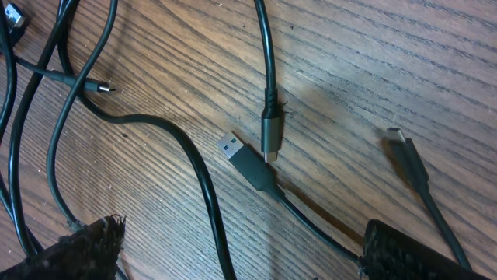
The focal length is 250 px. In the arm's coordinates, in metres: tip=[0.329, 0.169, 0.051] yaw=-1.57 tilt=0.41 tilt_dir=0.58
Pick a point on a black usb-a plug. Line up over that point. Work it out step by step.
Black usb-a plug: at (249, 163)
Going straight down, the gripper lands at: (267, 192)
Gap right in the image ≈ -0.011 m
Gap up in the image ≈ 0.016 m
Image right, in the arm's axes = (cos(yaw), sin(yaw)) = (cos(-1.57), sin(-1.57)) = (0.001, -1.000)
Image up, in the arm's axes = (-sin(yaw), cos(yaw)) = (1.000, 0.001)
Move = gap right × image right + gap up × image up = -0.011 × (0.001, -1.000) + 0.016 × (1.000, 0.001) = (0.016, 0.011) m
New position = tip + move = (0.329, 0.169) + (0.016, 0.011) = (0.345, 0.180) m
Distance to move = √(0.016² + 0.011²) = 0.019 m
Lined up to begin with (within 0.02 m)? 0.019 < 0.02, so yes
